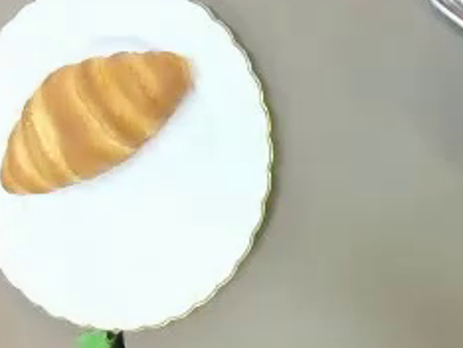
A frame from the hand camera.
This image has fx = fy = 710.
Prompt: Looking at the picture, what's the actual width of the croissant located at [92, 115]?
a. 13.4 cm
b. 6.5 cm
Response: b.

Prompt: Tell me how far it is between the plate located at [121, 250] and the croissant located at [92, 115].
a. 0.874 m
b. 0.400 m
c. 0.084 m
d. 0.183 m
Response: c.

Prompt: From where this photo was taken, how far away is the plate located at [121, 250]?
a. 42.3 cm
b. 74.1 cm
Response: a.

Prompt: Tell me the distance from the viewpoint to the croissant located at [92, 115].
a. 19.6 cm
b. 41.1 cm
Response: b.

